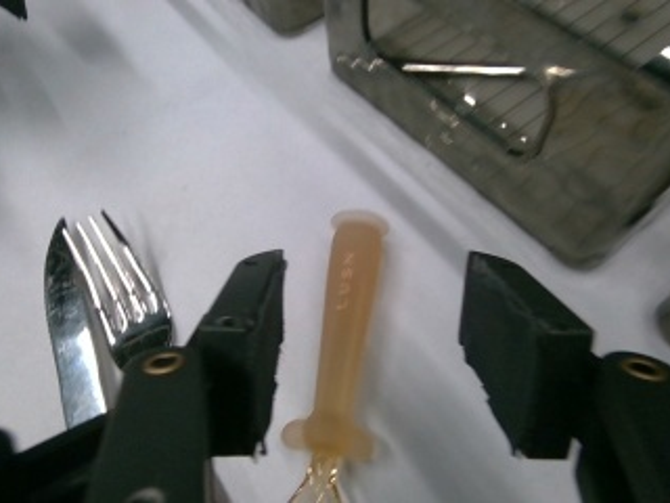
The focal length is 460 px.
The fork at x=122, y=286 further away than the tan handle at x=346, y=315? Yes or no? Yes
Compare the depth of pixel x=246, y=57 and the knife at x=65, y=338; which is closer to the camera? knife at x=65, y=338
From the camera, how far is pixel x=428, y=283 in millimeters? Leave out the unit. 162
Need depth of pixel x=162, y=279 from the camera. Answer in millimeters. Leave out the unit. 174
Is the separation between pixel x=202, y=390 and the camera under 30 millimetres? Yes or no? No
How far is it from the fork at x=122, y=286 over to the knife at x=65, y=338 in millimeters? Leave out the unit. 26
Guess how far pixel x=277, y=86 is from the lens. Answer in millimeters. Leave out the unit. 220
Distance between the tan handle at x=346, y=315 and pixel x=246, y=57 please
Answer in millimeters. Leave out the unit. 158
